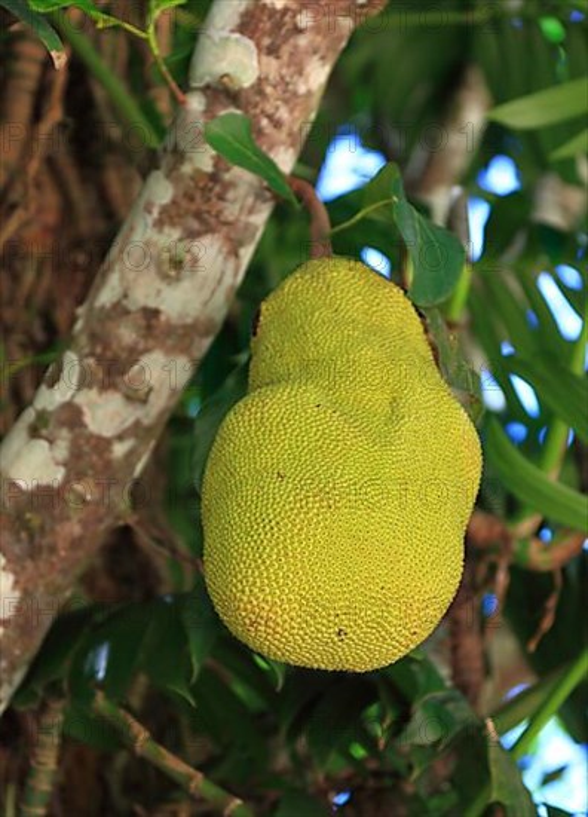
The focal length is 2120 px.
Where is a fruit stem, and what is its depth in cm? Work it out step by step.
Pixel: (315, 217)
Edge pixels: (294, 176), (328, 257)
Apparent size = sqrt((328 - 294)^2 + (257 - 176)^2) = 88 px
Real size: about 8.2 cm
Distance = focal length * real size / apparent size = 2120 * 8.2 / 88 = 197.5 cm
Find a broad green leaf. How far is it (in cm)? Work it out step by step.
Pixel: (455, 364)
Edge pixels: (431, 309), (478, 419)
Apparent size = sqrt((478 - 431)^2 + (419 - 309)^2) = 120 px
Real size: about 10.7 cm
Distance = focal length * real size / apparent size = 2120 * 10.7 / 120 = 189.0 cm
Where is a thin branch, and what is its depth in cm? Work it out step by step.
Pixel: (107, 80)
Edge pixels: (55, 14), (158, 146)
Apparent size = sqrt((158 - 55)^2 + (146 - 14)^2) = 167 px
Real size: about 18.4 cm
Distance = focal length * real size / apparent size = 2120 * 18.4 / 167 = 233.6 cm
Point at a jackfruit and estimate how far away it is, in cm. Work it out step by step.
Pixel: (339, 479)
Edge pixels: (327, 669), (351, 262)
Apparent size = sqrt((351 - 327)^2 + (669 - 262)^2) = 408 px
Real size: about 32.3 cm
Distance = focal length * real size / apparent size = 2120 * 32.3 / 408 = 167.8 cm
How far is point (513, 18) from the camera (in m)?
2.902
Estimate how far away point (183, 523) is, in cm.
273.4
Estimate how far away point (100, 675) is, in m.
2.103
